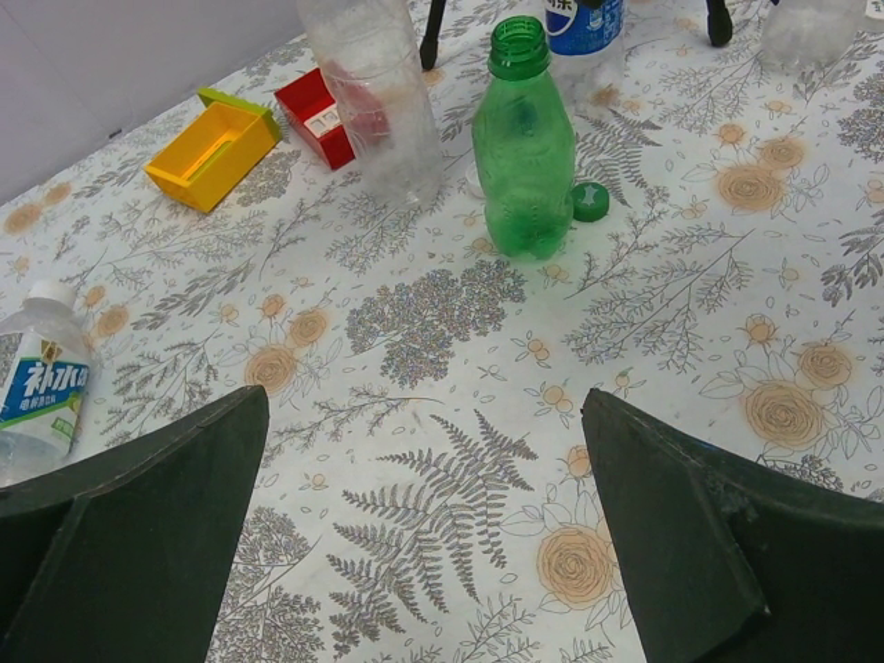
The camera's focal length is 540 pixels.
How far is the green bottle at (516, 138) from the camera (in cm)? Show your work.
Real span ≈ 5.8 cm
Opposite edges: (473, 138), (573, 138)
Span in pixels = 573 − 473 = 100 px
Distance = focal length × real span ÷ span in pixels = 540 × 5.8 ÷ 100 = 31.3 cm
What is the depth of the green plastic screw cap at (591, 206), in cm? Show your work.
Real span ≈ 2.9 cm
Opposite edges: (591, 183), (591, 221)
Span in pixels = 221 − 183 = 38 px
Distance = focal length × real span ÷ span in pixels = 540 × 2.9 ÷ 38 = 41.2 cm
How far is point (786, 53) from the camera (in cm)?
42.7
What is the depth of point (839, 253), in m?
0.346
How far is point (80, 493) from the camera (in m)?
0.077
